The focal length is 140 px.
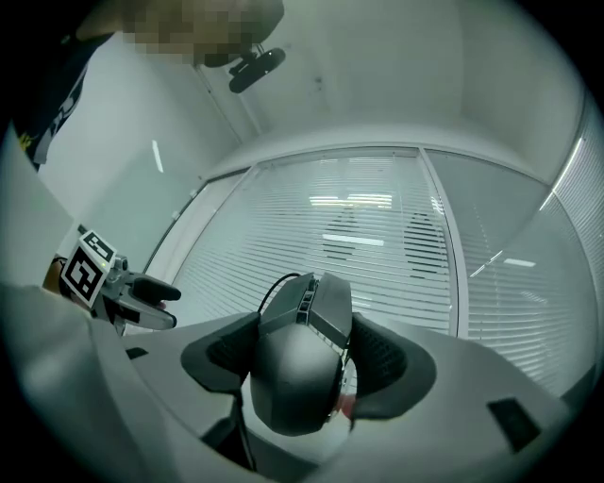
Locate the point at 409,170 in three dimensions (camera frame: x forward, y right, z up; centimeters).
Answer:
(65.1, 59.7, 40.6)

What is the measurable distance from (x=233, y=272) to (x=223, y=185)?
4.203 feet

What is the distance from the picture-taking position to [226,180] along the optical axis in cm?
147.4

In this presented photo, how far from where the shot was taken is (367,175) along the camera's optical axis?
0.718m

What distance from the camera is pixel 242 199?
990mm

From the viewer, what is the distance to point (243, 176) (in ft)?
3.790

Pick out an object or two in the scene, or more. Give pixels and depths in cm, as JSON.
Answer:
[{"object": "dark grey wired computer mouse", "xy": [300, 363], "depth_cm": 6.9}]

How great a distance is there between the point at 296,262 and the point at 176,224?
175.2 cm

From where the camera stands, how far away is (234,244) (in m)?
0.718

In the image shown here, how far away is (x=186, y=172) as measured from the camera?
1509 millimetres

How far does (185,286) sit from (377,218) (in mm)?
1045

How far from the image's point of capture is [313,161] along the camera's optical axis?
100.4cm

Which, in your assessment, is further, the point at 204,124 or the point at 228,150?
the point at 228,150

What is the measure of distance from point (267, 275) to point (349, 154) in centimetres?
95.7

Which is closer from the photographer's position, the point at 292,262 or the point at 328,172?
the point at 292,262

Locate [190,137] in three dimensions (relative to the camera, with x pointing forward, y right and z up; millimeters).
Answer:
(1438, -1613, 1492)

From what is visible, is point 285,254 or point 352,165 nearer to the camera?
point 285,254

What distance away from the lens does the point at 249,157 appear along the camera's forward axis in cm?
143.2
